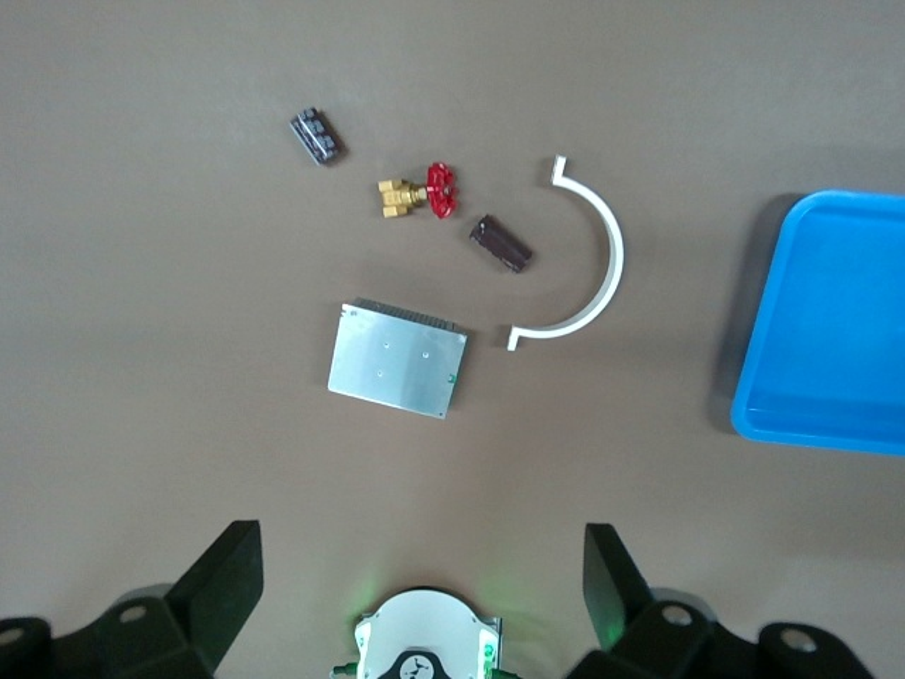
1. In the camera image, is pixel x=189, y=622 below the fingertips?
yes
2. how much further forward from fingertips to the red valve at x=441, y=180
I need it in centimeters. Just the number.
36.4
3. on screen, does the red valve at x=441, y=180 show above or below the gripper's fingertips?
above
